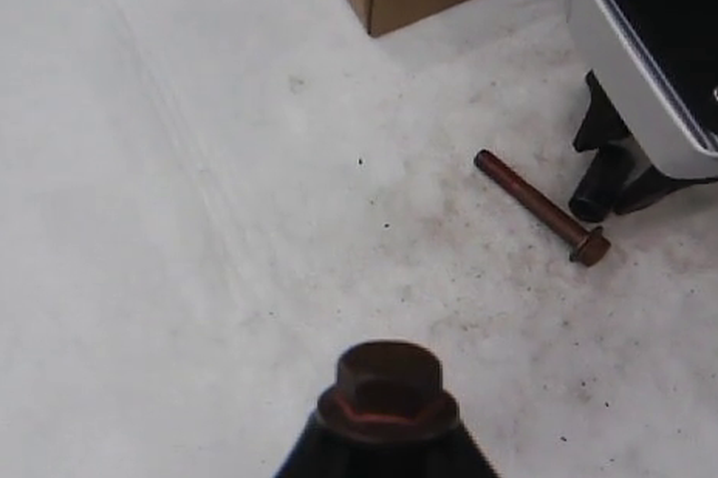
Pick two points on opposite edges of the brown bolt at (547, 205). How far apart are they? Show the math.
Physical size: about 6.1 cm
Edge pixels: (508, 166), (601, 259)
Size in the image = sqrt((601 - 508)^2 + (259 - 166)^2) = 132 px
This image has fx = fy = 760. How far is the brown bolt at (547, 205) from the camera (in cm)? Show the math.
Distance from the camera = focal length * physical size / size in the image = 760 * 6.1 / 132 = 35.1 cm
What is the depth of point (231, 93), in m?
0.38
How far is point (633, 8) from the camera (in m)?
0.21
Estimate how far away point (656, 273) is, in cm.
34.3
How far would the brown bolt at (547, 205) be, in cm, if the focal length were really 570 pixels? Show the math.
Distance from the camera = focal length * physical size / size in the image = 570 * 6.1 / 132 = 26.3 cm
